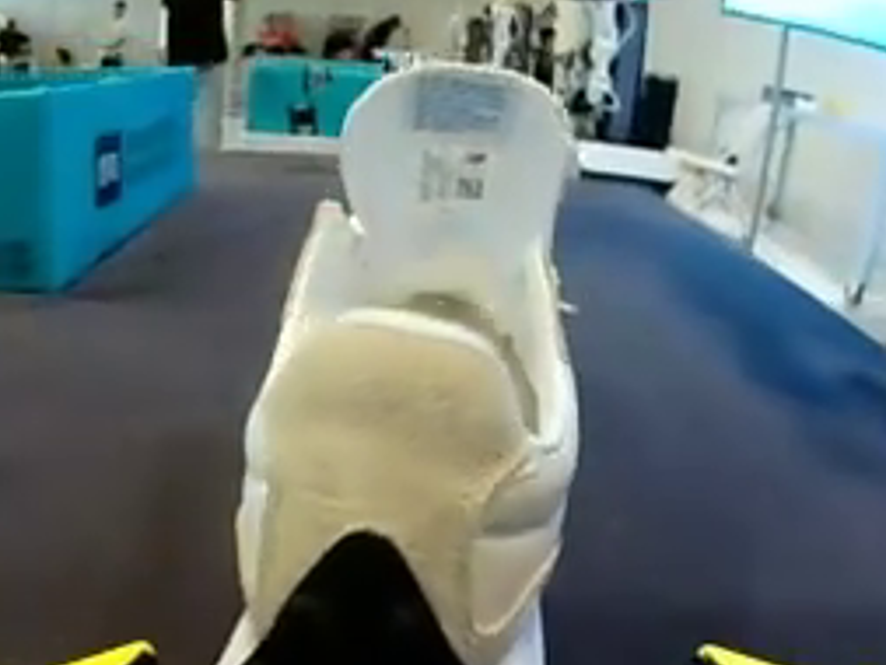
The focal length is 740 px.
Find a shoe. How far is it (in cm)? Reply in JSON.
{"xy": [411, 439], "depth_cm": 13.7}
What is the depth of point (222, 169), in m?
0.887
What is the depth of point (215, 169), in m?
0.882
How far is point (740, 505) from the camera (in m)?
0.311
